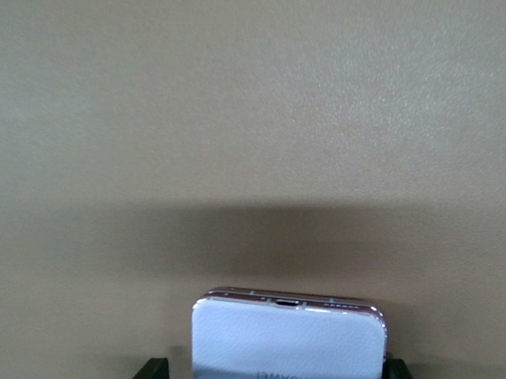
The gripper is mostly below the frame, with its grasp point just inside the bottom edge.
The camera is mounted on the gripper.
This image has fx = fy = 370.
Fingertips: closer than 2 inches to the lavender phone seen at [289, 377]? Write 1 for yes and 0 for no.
1

